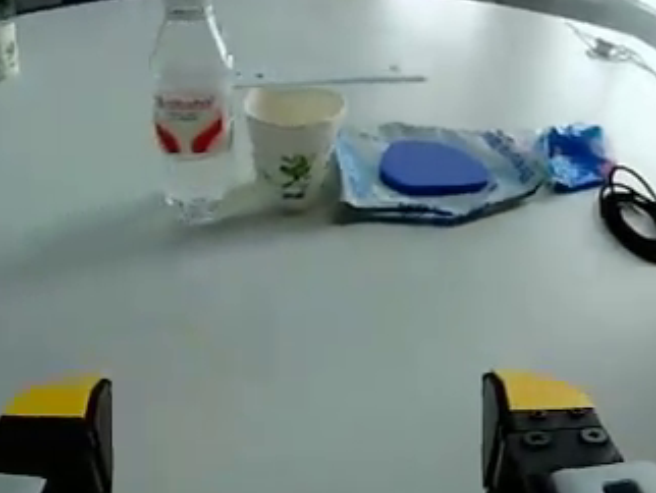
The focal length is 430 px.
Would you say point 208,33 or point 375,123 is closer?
point 208,33

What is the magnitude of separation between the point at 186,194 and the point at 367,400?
0.183 meters

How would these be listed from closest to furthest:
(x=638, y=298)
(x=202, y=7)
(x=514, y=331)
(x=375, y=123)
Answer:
(x=202, y=7) < (x=514, y=331) < (x=638, y=298) < (x=375, y=123)

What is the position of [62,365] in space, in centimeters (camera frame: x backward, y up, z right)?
(-21.4, -7.6, -15.4)

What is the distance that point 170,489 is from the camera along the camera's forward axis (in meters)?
0.179

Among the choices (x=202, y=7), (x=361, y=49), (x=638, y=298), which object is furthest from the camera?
(x=361, y=49)

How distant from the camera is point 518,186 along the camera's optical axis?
15.01 inches

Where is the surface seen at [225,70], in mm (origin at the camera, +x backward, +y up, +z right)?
(-242, 107, -62)

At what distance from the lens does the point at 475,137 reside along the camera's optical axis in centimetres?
43.5

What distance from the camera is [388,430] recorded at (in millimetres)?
219

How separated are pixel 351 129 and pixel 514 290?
23.8 cm

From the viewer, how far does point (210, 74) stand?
236 millimetres

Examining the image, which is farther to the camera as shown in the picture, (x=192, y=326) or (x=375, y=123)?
(x=375, y=123)

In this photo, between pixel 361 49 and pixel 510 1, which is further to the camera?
pixel 510 1

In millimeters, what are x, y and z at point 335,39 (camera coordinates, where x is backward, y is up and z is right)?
(-654, 339, 17)

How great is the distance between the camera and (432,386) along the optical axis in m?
0.242

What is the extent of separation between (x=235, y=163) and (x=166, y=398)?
8.79 inches

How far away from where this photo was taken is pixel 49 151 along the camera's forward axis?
0.357 metres

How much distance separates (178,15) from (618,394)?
0.379 m

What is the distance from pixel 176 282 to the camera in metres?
0.272

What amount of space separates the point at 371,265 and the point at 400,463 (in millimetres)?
142

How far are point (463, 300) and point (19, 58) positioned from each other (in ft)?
2.422

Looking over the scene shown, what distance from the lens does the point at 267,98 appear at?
0.309 meters
